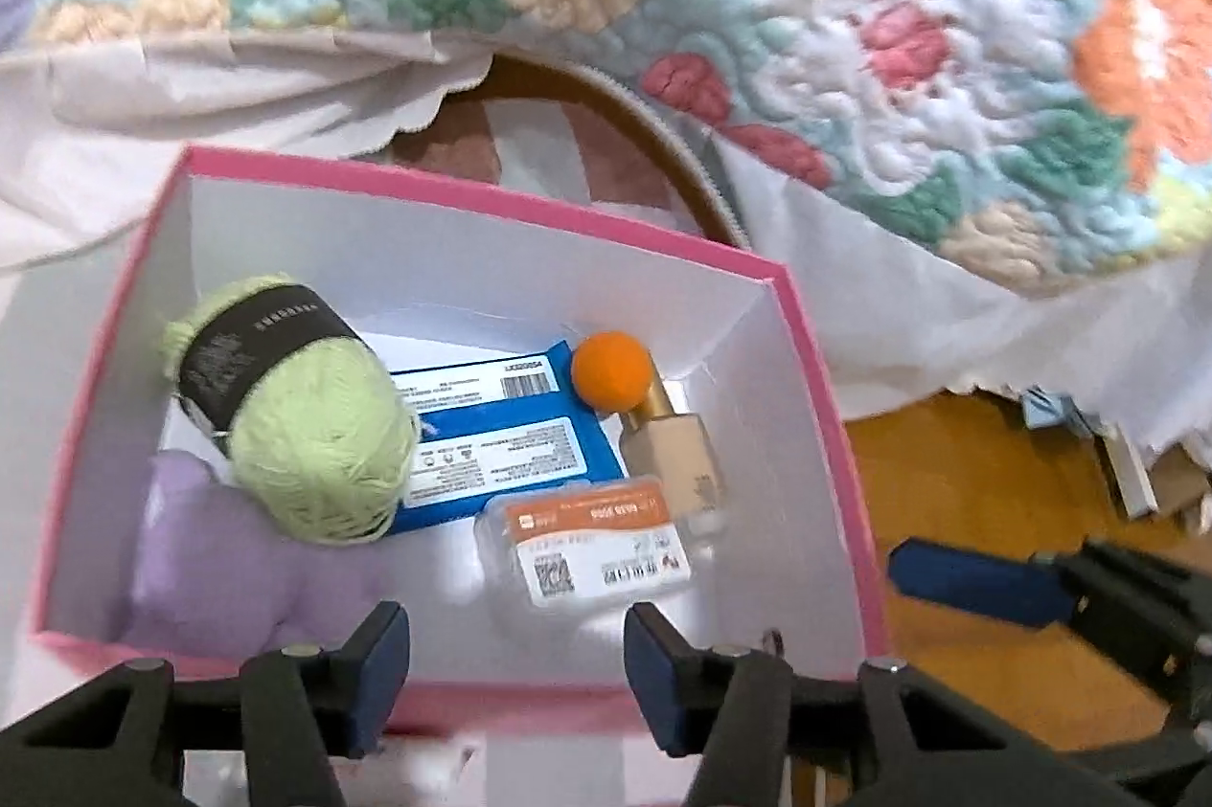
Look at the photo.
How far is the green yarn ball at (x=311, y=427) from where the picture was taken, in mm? 245 mm
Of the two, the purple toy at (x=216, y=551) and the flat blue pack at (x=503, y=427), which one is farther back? the flat blue pack
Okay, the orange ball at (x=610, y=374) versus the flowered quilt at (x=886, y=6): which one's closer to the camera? the flowered quilt
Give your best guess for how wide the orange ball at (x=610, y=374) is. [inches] 1.6 in
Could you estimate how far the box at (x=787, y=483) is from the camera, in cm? 30.4 cm
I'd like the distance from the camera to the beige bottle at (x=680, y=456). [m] 0.339 m
